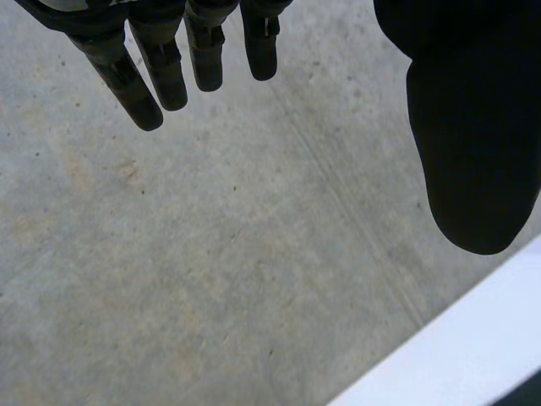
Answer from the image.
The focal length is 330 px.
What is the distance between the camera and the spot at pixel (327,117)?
Roughly 50.9 centimetres
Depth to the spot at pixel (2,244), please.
Roughly 40.0 centimetres
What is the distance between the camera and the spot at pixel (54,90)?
Roughly 44.0 centimetres
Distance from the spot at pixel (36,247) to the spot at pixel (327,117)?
Roughly 43.3 centimetres
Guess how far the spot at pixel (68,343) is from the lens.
Roughly 39.8 centimetres
